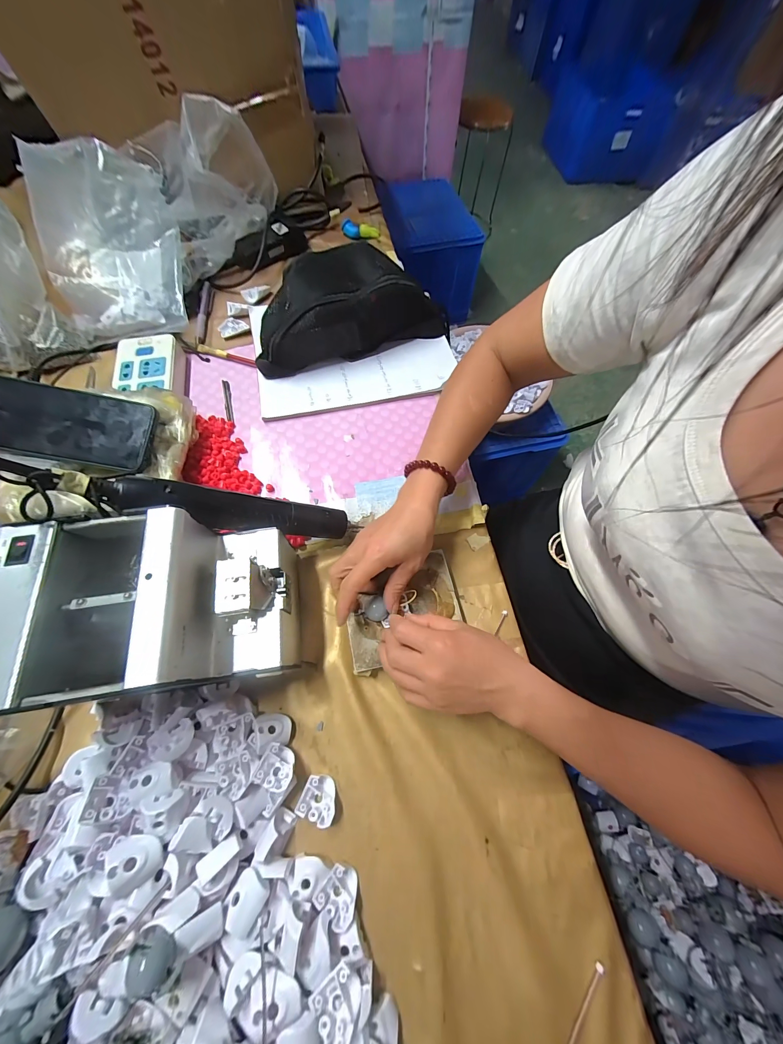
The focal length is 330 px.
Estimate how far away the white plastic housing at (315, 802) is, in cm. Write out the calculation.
Edges: (321, 774), (321, 830)
Actual span ≈ 4.9 cm
Apparent span = 830 - 774 = 56 px
Depth = focal length * actual span / apparent span = 330 * 4.9 / 56 = 28.9 cm
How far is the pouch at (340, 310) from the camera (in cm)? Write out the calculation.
Edges: (255, 361), (445, 315)
Actual span ≈ 28.1 cm
Apparent span = sqrt((445 - 255)^2 + (361 - 315)^2) = 195 px
Depth = focal length * actual span / apparent span = 330 * 28.1 / 195 = 47.6 cm
